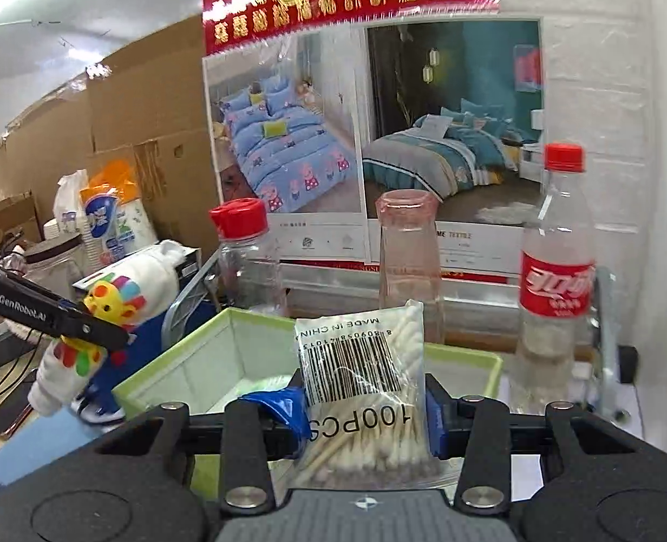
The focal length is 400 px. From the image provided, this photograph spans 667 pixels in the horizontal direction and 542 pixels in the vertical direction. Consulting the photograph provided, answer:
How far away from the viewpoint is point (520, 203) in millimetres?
390

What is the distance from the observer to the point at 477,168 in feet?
1.297

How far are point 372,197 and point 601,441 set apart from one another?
407mm

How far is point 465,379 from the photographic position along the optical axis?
30.2 centimetres

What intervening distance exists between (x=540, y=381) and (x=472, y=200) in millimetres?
203

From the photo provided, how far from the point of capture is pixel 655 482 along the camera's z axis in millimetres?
44

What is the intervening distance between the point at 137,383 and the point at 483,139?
40.7 cm

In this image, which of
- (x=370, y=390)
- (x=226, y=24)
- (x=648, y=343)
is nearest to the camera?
(x=370, y=390)

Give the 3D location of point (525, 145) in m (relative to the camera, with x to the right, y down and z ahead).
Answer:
(0.192, -0.129, 0.363)

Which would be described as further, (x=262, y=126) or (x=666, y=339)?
(x=262, y=126)

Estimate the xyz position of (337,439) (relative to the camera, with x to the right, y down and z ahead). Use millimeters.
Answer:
(0, 52, 119)

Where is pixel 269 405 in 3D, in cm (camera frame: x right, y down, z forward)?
(-1.7, 3.4, 10.0)

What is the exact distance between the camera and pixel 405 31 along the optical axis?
364 mm

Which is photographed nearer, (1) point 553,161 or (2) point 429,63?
(1) point 553,161

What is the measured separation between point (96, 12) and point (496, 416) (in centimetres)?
84.9

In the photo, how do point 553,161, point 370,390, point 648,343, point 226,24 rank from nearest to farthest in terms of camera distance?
1. point 370,390
2. point 553,161
3. point 648,343
4. point 226,24

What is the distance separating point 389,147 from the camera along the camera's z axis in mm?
425

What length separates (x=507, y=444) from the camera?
69 millimetres

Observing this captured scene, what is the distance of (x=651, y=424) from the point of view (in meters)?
0.260

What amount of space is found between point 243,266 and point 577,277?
31.9cm

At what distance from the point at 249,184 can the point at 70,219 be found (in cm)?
40.4

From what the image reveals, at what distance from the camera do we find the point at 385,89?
399 mm

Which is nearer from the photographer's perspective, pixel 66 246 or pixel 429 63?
pixel 429 63
